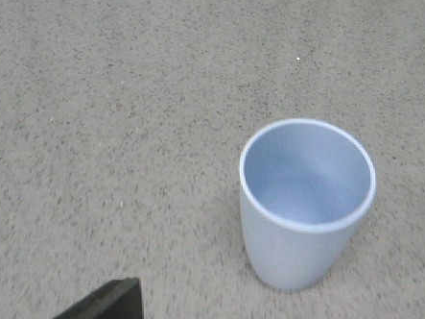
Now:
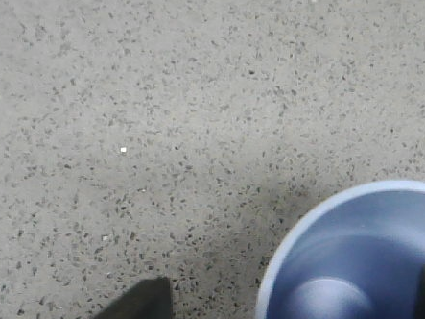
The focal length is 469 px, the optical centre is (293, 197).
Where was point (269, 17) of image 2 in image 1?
[250, 100]
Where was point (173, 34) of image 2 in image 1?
[194, 108]
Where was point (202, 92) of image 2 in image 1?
[211, 136]
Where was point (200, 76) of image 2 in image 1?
[209, 128]
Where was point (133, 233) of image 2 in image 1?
[169, 205]
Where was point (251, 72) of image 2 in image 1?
[240, 126]
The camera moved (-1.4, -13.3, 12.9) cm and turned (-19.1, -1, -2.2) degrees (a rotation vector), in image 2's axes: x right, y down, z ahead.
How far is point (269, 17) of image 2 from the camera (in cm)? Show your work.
Same point in image 1: (250, 100)
Lens distortion: small
Without the rotation = (250, 100) rotated by (19.1, 1, 2.2) degrees = (260, -84)
Disparity in y = -84 − 17 = -101 px
Pixels from centre = -84 − 197 = -281 px
Depth = (focal length × move down − pixels from centre × move ahead) / disparity = (469 × (-13.3) − (-281) × 12.9) / (-101) = (-6237.7 − (-3624.9)) / (-101) = -2612.8 / (-101) = 25.9 cm
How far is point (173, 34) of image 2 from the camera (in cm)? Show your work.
Same point in image 1: (194, 108)
Lens distortion: small
Without the rotation = (194, 108) rotated by (19.1, 1, 2.2) degrees = (197, -76)
Disparity in y = -76 − 34 = -110 px
Pixels from centre = -76 − 197 = -273 px
Depth = (focal length × move down − pixels from centre × move ahead) / disparity = (469 × (-13.3) − (-273) × 12.9) / (-110) = (-6237.7 − (-3521.7)) / (-110) = -2716 / (-110) = 24.7 cm
